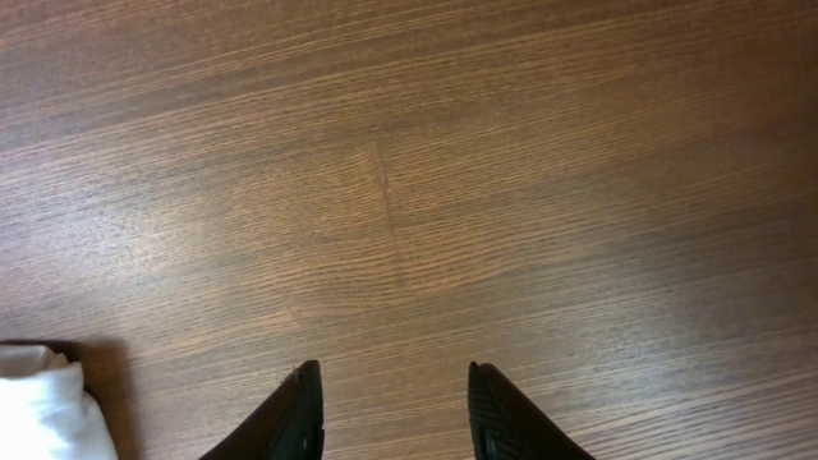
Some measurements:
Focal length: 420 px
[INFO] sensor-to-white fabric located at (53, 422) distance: 261 mm
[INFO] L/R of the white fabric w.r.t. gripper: left
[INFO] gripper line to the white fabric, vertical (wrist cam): 149 mm down
